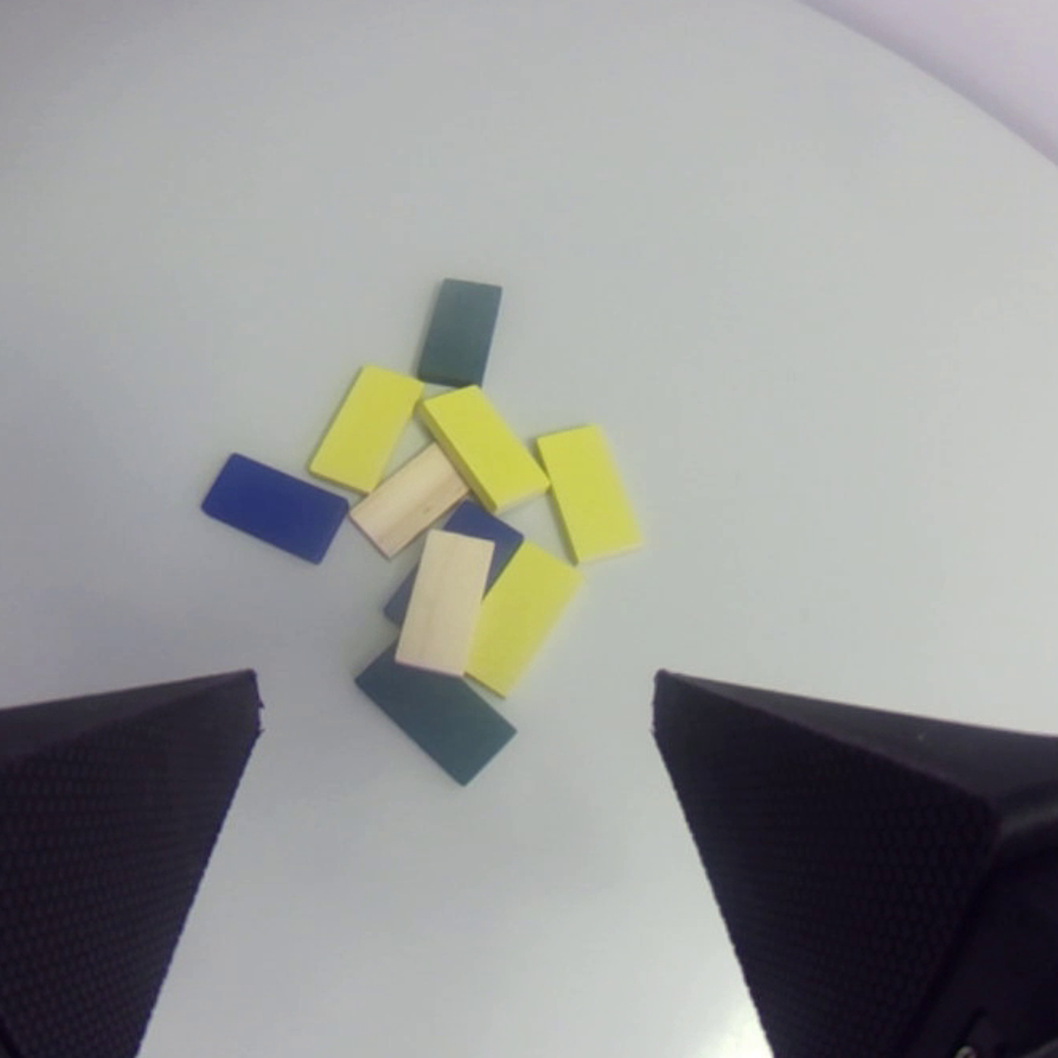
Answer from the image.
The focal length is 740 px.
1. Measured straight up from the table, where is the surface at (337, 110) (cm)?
0.0 cm
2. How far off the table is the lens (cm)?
20.3 cm
